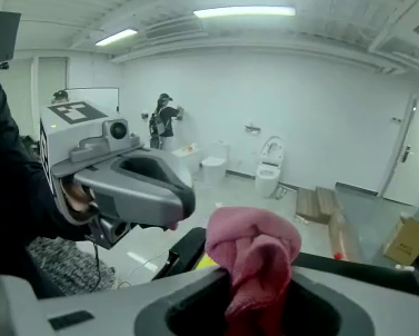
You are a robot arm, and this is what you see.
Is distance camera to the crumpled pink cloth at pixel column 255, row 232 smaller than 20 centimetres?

yes

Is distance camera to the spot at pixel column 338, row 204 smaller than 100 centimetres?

no

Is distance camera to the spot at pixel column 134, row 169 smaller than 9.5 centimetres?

no

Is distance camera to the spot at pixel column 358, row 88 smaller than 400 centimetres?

yes

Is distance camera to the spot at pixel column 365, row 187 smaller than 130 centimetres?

no

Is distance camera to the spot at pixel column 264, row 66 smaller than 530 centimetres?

yes

